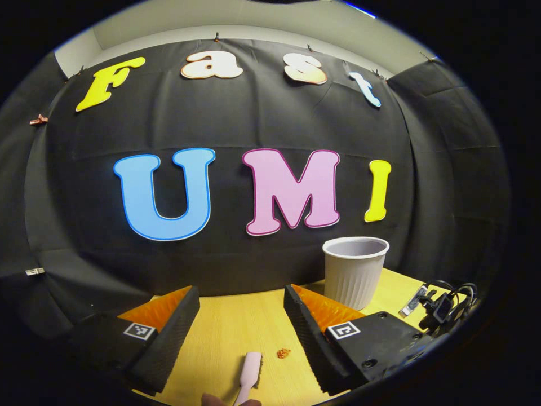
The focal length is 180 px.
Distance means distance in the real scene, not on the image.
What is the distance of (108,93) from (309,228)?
103.4 cm

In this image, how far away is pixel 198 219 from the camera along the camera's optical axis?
0.535m

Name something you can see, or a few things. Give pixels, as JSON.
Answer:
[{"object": "orange scrap", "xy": [283, 354]}]

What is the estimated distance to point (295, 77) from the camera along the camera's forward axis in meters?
0.567

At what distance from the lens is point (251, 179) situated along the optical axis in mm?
570

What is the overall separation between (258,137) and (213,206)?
29.3 cm

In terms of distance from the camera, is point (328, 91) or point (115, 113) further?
point (328, 91)

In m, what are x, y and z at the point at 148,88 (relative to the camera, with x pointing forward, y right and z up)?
(0.425, -0.423, 0.504)

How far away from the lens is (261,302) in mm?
628

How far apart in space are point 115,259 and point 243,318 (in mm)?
563

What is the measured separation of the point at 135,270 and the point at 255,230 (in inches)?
20.14

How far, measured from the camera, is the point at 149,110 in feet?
1.449

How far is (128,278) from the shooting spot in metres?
0.502

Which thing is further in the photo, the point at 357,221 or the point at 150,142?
the point at 357,221

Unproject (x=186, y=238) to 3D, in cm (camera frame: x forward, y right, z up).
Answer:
(54.2, -27.5, -13.5)

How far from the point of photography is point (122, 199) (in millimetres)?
460

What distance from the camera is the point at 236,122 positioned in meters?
0.534
